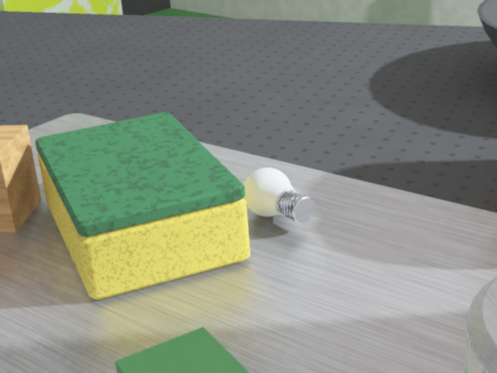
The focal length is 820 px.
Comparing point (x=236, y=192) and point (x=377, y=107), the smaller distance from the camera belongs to point (x=236, y=192).
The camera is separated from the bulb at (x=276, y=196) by thirty-five centimetres.
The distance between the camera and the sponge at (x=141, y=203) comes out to thirty-one centimetres.
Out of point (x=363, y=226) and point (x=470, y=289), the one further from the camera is point (x=363, y=226).
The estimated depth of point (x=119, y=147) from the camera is thirty-seven centimetres.
